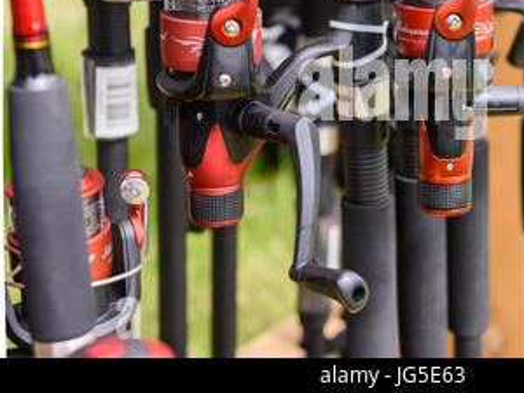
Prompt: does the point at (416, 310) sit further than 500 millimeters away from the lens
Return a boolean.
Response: true

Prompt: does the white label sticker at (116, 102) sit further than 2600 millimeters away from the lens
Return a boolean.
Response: false

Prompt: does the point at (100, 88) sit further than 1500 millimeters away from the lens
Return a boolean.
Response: false

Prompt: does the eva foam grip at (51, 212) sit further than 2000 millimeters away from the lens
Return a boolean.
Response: false

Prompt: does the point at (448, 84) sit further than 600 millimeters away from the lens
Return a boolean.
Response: true

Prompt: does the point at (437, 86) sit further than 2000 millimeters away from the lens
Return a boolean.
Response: false

